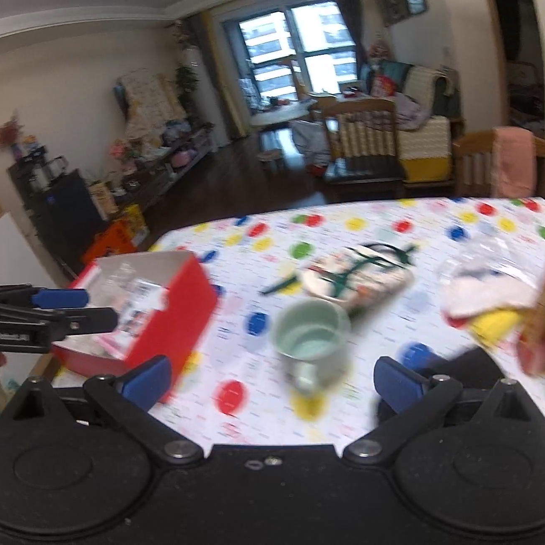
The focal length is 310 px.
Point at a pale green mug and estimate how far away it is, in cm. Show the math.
Pixel: (310, 332)
Opposite edges: (296, 303), (335, 380)
Size in the image = √((335 - 296)² + (380 - 303)²) = 86 px
Actual size ≈ 10.2 cm
Distance = focal length · actual size / size in the image = 310 · 10.2 / 86 = 36.8 cm
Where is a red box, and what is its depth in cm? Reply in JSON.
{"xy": [172, 332], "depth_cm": 40.7}
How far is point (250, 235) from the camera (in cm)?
66.7
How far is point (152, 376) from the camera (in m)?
0.119
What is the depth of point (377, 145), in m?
1.632
